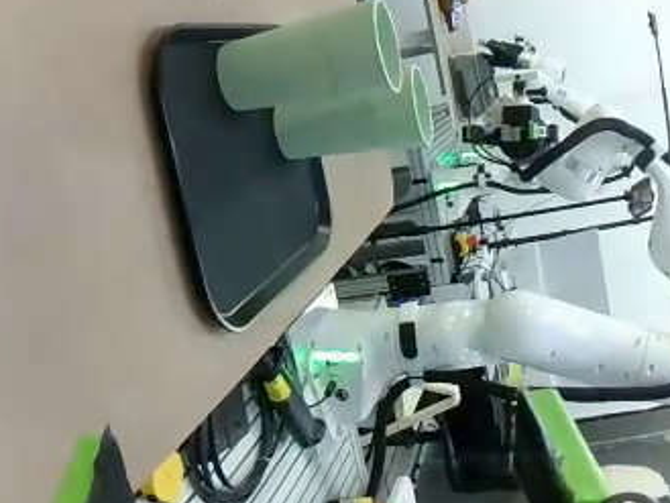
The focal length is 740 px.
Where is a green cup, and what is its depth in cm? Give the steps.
Location: (341, 53)
Edge pixels: (302, 20), (313, 101)
Apparent span = √((313 - 302)² + (101 - 20)²) = 82 px
Real span ≈ 7.3 cm
Depth = focal length × real span / apparent span = 740 × 7.3 / 82 = 65.9 cm
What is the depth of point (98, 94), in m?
0.486
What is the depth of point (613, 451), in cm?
385.2
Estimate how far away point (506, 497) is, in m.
3.584
